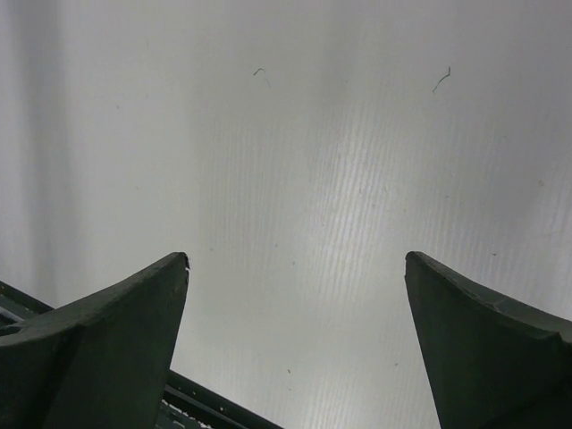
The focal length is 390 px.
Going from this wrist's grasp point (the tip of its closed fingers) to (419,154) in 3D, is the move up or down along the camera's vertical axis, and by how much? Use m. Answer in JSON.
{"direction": "up", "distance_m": 0.056}

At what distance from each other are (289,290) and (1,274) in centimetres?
49.1

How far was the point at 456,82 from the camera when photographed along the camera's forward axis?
22.8cm

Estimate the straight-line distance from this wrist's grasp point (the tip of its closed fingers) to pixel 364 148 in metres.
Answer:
0.14

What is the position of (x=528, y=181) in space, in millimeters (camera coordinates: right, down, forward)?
(141, -19, 218)

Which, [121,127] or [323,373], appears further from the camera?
[121,127]

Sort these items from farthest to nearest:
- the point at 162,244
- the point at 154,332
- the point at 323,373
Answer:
1. the point at 162,244
2. the point at 323,373
3. the point at 154,332

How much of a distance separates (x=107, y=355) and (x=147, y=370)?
0.082 feet

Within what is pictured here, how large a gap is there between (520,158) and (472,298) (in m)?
0.16

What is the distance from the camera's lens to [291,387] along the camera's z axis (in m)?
0.34

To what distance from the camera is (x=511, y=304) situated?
0.09m

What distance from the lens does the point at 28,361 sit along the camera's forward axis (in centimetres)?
6.3

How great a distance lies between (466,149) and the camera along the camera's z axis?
0.759 ft

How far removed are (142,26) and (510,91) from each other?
1.002ft

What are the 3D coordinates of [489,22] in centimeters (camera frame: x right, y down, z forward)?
(11.6, -10.9, 21.4)

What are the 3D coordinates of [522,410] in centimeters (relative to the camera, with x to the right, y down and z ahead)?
(4.4, 3.7, 7.0)

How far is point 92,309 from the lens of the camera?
0.299ft

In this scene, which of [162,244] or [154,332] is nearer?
[154,332]

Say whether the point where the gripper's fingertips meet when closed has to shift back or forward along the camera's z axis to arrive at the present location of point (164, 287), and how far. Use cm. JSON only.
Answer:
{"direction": "back", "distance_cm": 2.7}

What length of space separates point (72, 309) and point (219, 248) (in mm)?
257

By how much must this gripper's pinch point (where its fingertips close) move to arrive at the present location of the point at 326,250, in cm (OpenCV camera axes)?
(2.8, 1.0, 14.4)

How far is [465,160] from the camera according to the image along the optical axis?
0.765 ft

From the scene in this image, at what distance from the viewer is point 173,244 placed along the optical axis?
37.7cm

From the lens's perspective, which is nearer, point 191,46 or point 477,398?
point 477,398

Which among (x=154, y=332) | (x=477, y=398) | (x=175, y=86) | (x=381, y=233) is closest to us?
(x=477, y=398)

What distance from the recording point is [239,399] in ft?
1.21

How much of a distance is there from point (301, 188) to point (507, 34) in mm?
162
